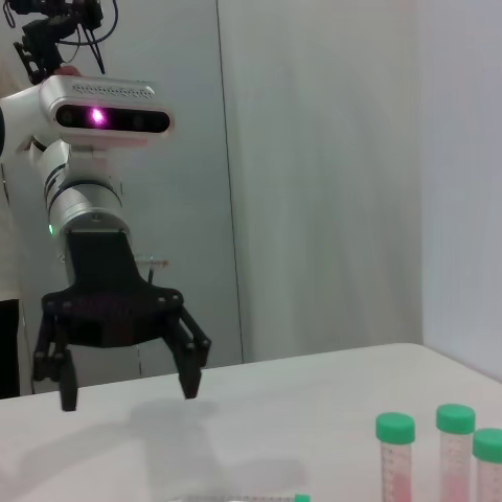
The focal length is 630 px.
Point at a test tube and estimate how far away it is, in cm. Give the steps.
Location: (396, 428)
Opposite edges: (382, 457), (411, 457)
Size in the image = 411 - 382 = 29 px
Physical size ≈ 1.7 cm
Distance = focal length * physical size / size in the image = 630 * 1.7 / 29 = 36.9 cm
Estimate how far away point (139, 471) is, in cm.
60.8
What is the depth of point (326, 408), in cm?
73.5
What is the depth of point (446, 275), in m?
0.869
